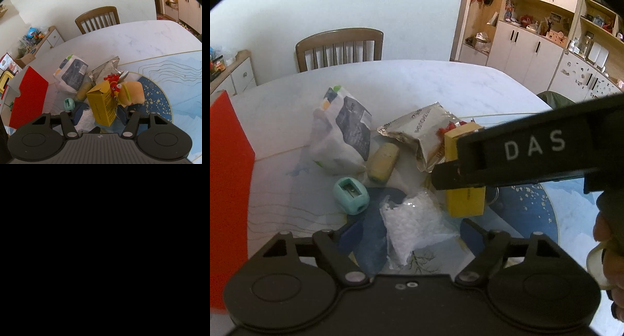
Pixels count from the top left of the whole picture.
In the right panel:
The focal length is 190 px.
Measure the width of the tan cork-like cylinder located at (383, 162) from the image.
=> I'd estimate 2.7cm.
